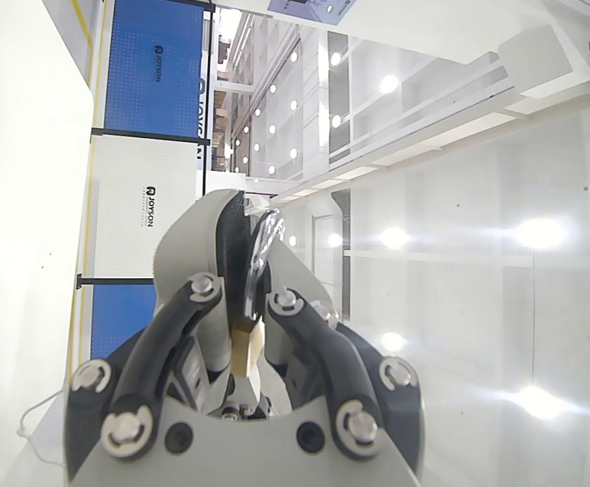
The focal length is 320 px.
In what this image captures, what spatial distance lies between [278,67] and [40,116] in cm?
1052.1

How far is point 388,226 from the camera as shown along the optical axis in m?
7.94

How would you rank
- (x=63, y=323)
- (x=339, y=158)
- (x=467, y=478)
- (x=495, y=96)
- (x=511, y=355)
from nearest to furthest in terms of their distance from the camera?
(x=63, y=323) < (x=495, y=96) < (x=511, y=355) < (x=467, y=478) < (x=339, y=158)

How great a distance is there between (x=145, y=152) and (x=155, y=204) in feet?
1.71

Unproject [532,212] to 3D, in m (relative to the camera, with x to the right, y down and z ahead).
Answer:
(3.819, -0.503, 5.364)

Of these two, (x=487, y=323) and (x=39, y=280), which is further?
(x=487, y=323)

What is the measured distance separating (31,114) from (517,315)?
22.457ft

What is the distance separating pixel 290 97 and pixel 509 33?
22.096ft

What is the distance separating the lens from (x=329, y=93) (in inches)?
336.63

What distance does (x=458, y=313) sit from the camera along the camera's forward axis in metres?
6.53

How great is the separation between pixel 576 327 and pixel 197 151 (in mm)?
5881

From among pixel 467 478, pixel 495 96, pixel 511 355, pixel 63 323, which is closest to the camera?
pixel 63 323

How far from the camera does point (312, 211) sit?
392.81 inches

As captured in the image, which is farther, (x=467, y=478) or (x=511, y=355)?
(x=467, y=478)

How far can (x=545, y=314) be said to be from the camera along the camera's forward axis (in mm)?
5310

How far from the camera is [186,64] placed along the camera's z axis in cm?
288.8

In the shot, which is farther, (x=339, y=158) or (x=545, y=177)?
(x=339, y=158)

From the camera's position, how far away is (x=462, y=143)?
601.6 centimetres

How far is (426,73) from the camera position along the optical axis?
6.18 m

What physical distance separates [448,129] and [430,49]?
5.720ft

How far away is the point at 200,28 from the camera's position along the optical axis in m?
2.91

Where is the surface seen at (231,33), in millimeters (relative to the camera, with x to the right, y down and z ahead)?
(-1957, -6616, 9131)

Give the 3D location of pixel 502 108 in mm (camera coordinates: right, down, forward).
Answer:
(3007, -1940, 4657)
